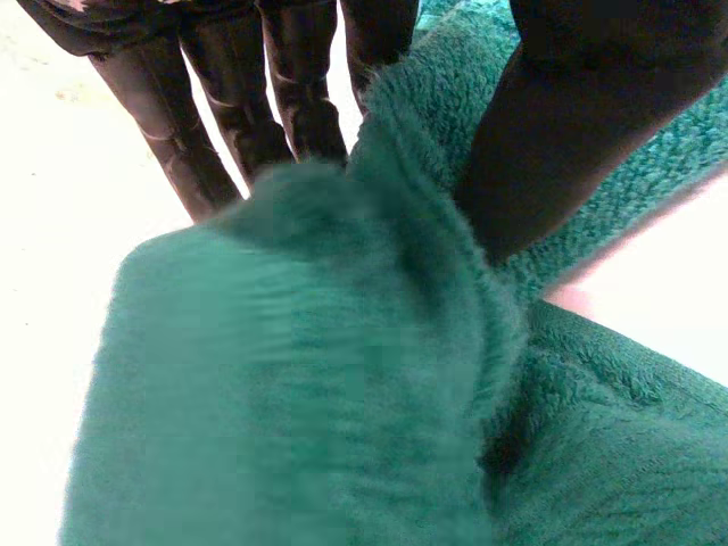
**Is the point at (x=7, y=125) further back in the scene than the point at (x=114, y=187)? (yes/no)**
no

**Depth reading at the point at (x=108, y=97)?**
0.551 m

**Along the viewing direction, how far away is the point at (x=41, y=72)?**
0.502 m

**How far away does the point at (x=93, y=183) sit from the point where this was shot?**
0.547 m

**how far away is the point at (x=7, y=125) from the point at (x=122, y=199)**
0.133 m

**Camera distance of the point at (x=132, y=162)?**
0.574 m

